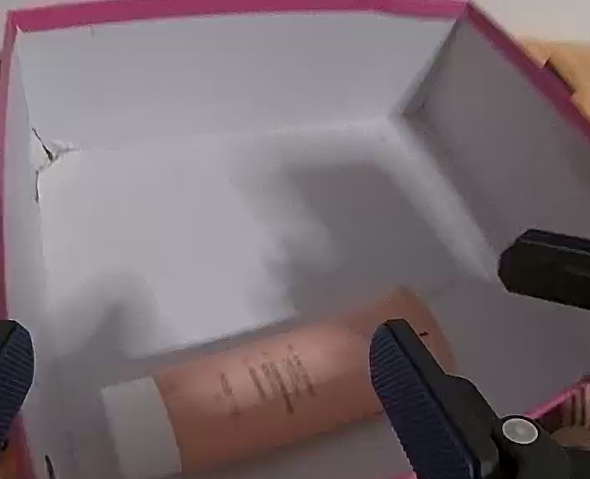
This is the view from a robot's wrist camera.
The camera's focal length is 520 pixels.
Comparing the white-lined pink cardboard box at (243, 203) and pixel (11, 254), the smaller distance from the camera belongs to pixel (11, 254).
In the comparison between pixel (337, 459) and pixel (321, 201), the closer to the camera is pixel (337, 459).
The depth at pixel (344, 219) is 12.4 inches.
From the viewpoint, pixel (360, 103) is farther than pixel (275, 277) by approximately 3.2 inches.
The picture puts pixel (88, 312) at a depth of 9.4 inches.
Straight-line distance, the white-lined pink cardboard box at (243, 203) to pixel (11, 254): 6.6 inches.
